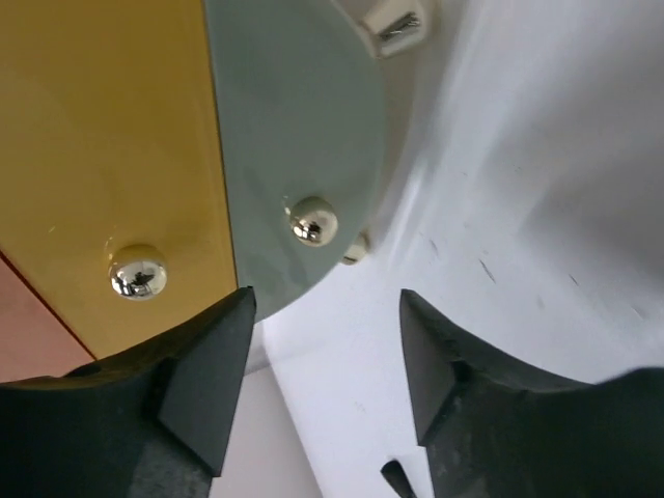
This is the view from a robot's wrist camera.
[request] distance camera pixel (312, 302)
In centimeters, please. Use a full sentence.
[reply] The distance from the camera to pixel (312, 302) is 46.9 centimeters.
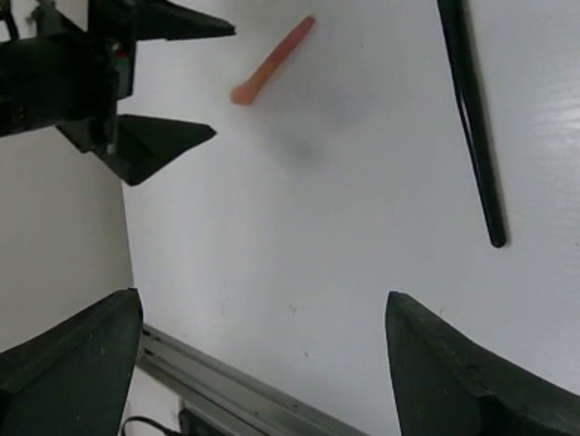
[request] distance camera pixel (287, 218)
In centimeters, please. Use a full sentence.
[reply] The distance from the camera to pixel (287, 218) is 48.5 centimeters.
